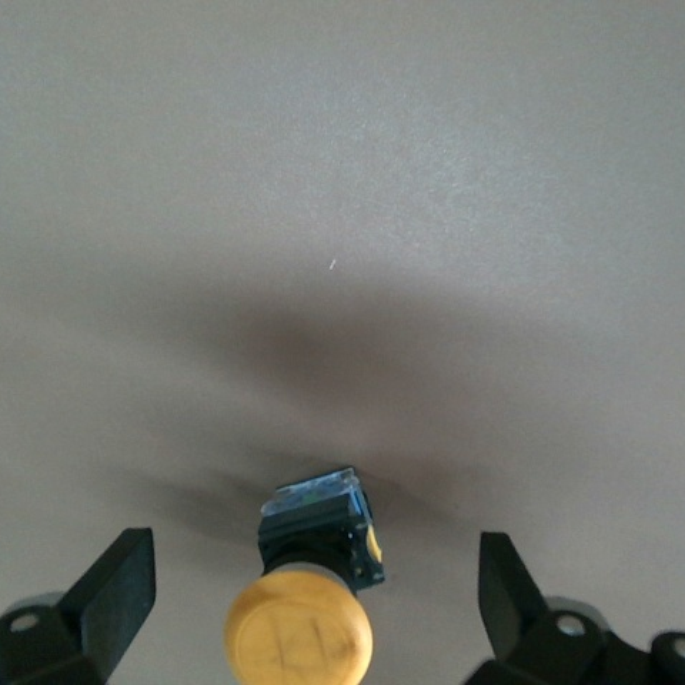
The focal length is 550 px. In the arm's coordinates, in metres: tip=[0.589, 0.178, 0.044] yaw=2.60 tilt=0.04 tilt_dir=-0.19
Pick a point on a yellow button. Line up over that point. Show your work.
Yellow button: at (306, 600)
Where the gripper would land: (322, 545)
Gap right in the picture ≈ -0.001 m
Gap up in the picture ≈ 0.000 m
Picture right, in the arm's axes = (cos(yaw), sin(yaw)) = (cos(2.60), sin(2.60)) = (-0.857, 0.516)
Picture up, in the arm's axes = (-sin(yaw), cos(yaw)) = (-0.516, -0.857)
Move = gap right × picture right + gap up × picture up = -0.001 × (-0.857, 0.516) + 0.000 × (-0.516, -0.857) = (0.001, -0.001) m
Goal = tip + move = (0.589, 0.178) + (0.001, -0.001) = (0.590, 0.177) m
Length of the move = √(0.001² + (-0.001)²) = 0.001 m
Lined up before moving (within 0.02 m)? 0.001 < 0.02, so yes
